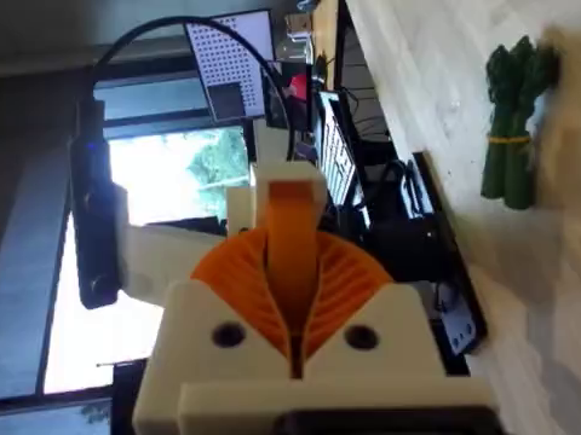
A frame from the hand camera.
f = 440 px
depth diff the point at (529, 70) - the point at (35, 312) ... -1140 millimetres
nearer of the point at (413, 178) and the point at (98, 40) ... the point at (413, 178)
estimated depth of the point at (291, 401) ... 89 millimetres
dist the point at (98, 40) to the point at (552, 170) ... 1574 millimetres
